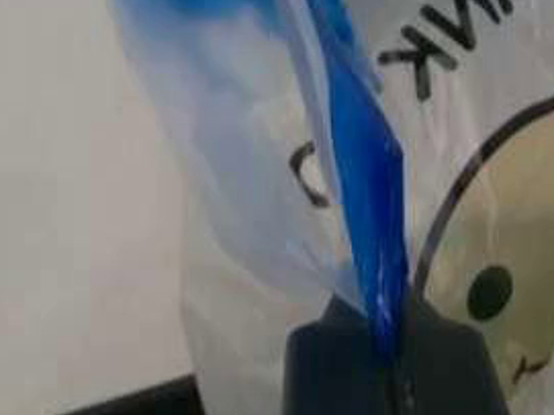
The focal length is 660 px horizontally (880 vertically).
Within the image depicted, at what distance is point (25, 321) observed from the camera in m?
0.557

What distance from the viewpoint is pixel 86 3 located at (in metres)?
0.460

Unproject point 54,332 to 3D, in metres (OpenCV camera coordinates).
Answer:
(-0.186, 0.080, 0.563)

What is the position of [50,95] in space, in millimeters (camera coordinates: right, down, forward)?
(-158, -58, 486)

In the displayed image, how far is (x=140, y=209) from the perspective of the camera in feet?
1.733

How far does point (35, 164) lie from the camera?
506mm

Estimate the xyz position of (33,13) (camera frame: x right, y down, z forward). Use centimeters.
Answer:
(-16.0, -9.5, 46.3)

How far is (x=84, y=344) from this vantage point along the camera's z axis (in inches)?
22.41

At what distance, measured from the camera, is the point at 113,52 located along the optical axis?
1.563 ft

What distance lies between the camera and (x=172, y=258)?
1.794 feet

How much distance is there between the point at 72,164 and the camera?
20.02 inches

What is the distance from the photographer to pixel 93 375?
0.579 m
